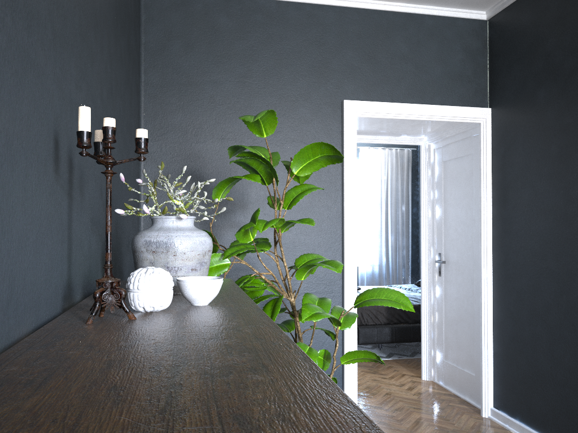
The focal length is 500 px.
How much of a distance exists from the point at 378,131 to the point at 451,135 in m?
0.61

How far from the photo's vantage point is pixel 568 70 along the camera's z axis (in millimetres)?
2956

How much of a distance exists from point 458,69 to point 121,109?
2.52 m

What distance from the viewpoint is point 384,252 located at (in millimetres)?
8390

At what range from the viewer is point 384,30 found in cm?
358

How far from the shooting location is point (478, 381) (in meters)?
3.88

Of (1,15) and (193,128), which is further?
(193,128)

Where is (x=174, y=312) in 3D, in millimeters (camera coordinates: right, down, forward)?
(-263, 202, 1152)

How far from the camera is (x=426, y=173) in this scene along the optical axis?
461cm

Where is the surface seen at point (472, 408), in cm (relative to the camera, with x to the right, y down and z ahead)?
(141, 142, 386)

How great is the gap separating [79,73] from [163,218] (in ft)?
1.53

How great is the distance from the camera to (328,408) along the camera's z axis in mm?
519

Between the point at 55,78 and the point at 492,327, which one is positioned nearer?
the point at 55,78

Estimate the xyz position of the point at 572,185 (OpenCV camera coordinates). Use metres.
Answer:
(1.65, -0.23, 2.92)

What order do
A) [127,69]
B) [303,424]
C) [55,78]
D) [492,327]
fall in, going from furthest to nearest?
1. [492,327]
2. [127,69]
3. [55,78]
4. [303,424]

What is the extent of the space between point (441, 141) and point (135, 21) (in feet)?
9.00

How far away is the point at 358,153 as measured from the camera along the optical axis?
856 centimetres

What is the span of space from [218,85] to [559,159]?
219 cm

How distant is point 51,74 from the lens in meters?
1.11

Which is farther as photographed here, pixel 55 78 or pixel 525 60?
pixel 525 60

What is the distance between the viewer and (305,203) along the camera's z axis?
3.44 m

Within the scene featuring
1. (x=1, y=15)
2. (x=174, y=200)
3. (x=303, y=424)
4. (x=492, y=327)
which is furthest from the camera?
(x=492, y=327)

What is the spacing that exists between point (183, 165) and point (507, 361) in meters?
2.61
